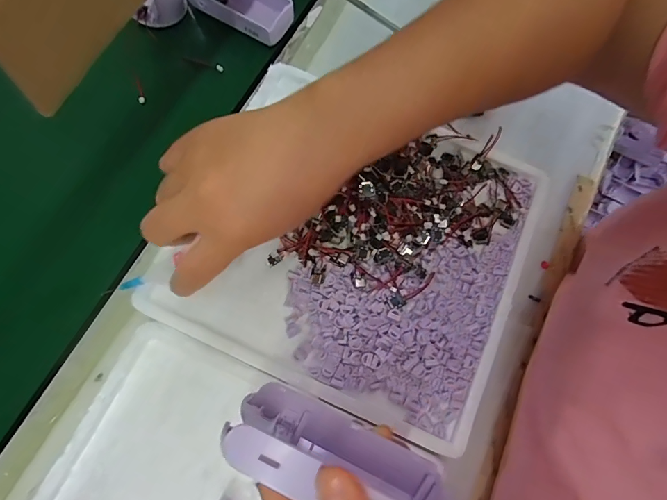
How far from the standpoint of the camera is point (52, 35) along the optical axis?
0.488 meters

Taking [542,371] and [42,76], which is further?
[42,76]

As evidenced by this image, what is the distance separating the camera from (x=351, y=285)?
0.312 meters

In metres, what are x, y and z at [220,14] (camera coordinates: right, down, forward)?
(-0.114, -0.239, 0.404)

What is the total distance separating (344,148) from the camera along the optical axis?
0.221m

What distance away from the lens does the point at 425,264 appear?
324 mm

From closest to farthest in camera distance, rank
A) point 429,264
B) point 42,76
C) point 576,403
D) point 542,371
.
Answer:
1. point 576,403
2. point 542,371
3. point 429,264
4. point 42,76

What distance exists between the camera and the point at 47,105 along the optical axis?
0.532 metres

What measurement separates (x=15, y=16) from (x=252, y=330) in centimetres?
47.9

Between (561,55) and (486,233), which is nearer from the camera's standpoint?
(561,55)

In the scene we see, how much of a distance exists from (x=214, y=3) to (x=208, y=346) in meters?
0.333

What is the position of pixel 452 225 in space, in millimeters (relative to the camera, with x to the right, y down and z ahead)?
(102, -21, 335)

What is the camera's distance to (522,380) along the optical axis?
31.9cm

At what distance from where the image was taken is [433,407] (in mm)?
298

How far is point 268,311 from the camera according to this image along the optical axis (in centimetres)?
31.8

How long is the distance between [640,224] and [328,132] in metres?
0.208

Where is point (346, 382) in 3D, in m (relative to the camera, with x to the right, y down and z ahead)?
(0.010, 0.101, 0.300)

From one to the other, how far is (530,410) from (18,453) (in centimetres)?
37.6

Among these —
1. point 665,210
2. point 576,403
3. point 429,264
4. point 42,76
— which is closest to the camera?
point 576,403

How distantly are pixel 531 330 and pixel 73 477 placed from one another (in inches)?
14.33

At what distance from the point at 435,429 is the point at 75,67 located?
594 mm

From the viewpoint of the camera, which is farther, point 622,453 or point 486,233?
point 486,233

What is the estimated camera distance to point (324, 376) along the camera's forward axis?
0.982 ft
